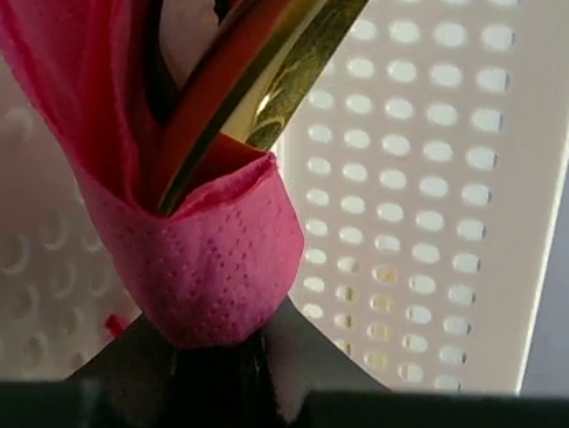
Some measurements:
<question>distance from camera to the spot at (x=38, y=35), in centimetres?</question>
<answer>8.1cm</answer>
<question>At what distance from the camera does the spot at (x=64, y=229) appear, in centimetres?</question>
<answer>14.5cm</answer>
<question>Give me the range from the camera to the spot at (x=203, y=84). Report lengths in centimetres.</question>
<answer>8.1cm</answer>
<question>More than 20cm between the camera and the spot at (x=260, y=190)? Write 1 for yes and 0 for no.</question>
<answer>0</answer>
